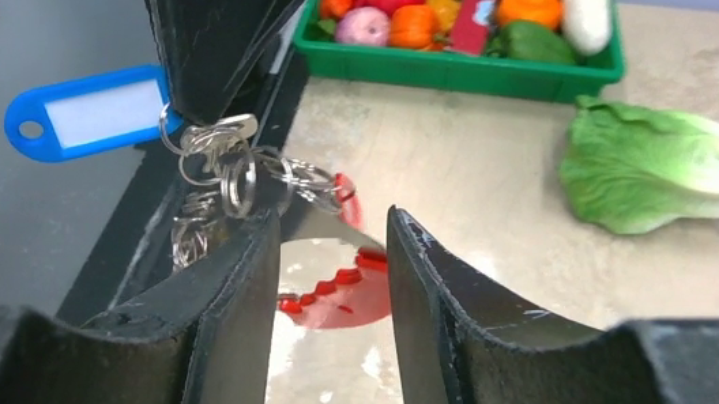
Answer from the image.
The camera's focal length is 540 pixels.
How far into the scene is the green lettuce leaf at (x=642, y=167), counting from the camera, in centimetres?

48.0 cm.

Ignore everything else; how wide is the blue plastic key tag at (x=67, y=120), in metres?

0.021 m.

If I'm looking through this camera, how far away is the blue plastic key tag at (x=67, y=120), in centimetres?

14.6 cm.

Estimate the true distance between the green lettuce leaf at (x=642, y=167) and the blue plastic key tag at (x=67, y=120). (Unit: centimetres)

48.4 cm.

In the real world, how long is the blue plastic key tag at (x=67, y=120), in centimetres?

4.3 cm.

